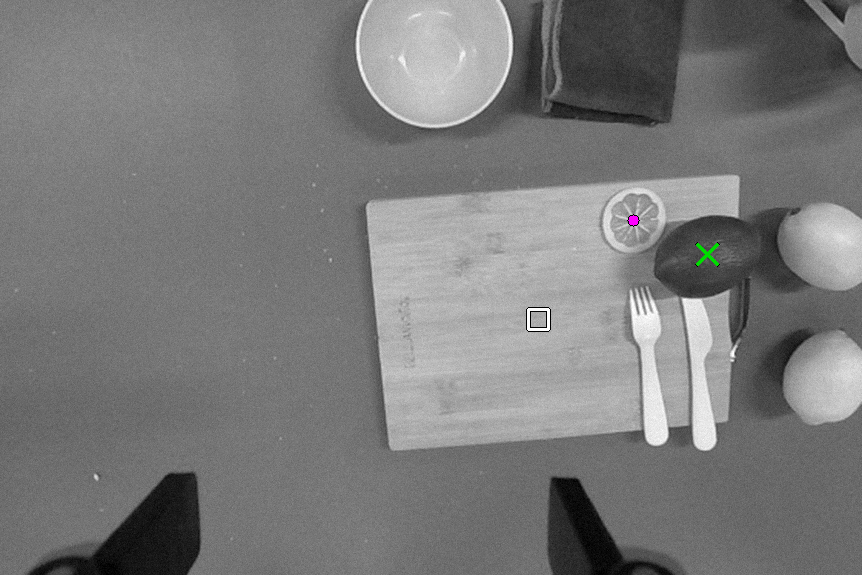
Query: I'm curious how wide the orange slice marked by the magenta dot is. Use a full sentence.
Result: The orange slice marked by the magenta dot has a width of 57 mm.
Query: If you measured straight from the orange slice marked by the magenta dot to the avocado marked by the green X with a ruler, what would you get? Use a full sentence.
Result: As the crow flies, the orange slice marked by the magenta dot to the avocado marked by the green X is 71 mm.
